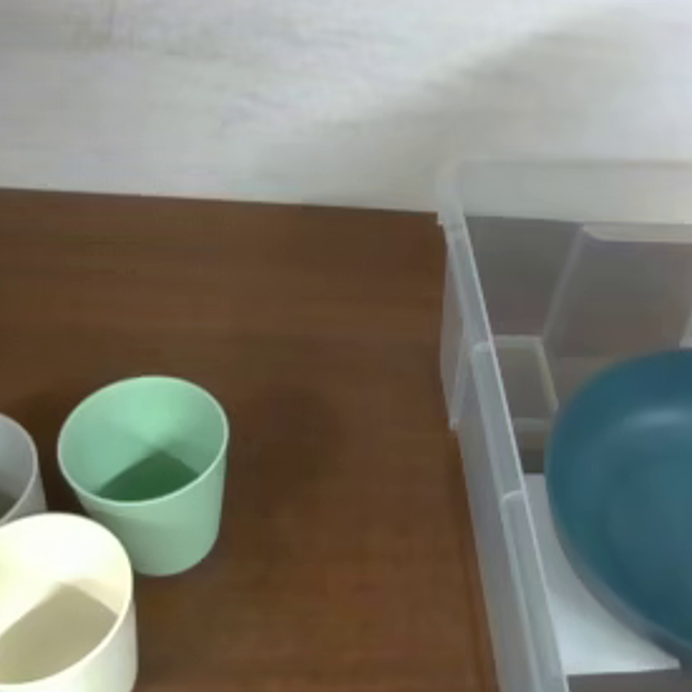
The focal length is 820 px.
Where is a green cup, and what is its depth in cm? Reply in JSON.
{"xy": [144, 429], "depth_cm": 41.8}
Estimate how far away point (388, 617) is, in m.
0.421
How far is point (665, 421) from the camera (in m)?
0.491
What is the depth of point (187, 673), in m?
0.394
